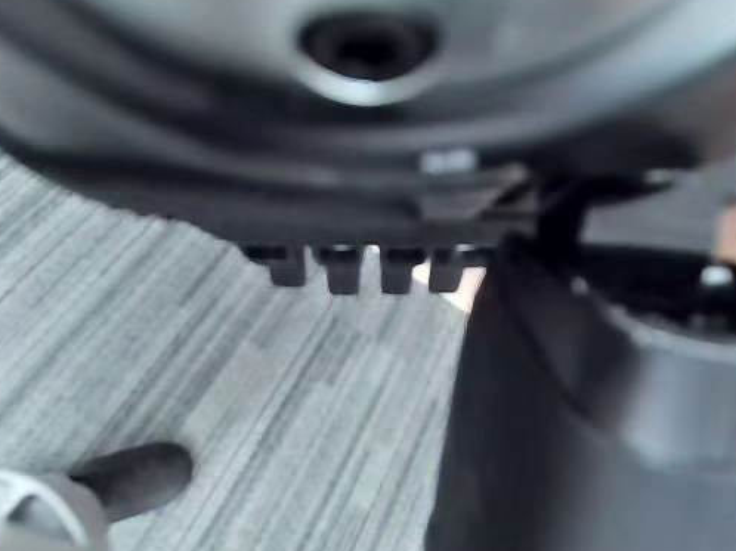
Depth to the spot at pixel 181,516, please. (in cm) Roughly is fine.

Roughly 43 centimetres.

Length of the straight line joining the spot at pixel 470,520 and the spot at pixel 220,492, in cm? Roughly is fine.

Roughly 45 centimetres.

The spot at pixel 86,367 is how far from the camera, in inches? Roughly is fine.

Roughly 17 inches.

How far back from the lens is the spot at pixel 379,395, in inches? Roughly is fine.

Roughly 21 inches.

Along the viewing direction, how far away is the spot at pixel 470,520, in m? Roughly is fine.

Roughly 0.07 metres.

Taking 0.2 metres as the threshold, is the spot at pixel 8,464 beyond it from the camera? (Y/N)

Y.

